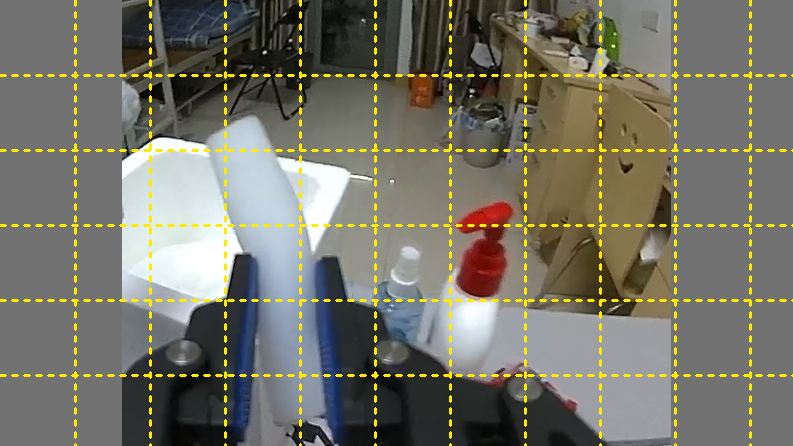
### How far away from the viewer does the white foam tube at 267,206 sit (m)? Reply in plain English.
In this image, the depth of the white foam tube at 267,206 is roughly 0.13 m.

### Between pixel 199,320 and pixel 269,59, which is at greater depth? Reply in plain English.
Between pixel 199,320 and pixel 269,59, the more distant from the lens is pixel 269,59.

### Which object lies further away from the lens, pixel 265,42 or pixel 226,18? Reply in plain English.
Comparing pixel 265,42 with pixel 226,18, the object at greater depth is pixel 265,42.

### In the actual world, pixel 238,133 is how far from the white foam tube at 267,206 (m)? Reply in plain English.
The 3D distance between pixel 238,133 and the white foam tube at 267,206 comes to 0.03 m.

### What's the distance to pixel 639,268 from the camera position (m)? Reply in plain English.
The scene depth at pixel 639,268 is 0.97 m.

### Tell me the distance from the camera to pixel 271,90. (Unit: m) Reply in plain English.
The picture puts pixel 271,90 at a depth of 3.23 m.

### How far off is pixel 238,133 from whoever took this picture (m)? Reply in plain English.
From the lens, pixel 238,133 is about 0.14 m away.

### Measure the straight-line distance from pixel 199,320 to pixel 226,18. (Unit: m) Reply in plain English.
The Euclidean distance from pixel 199,320 to pixel 226,18 measures 3.36 m.

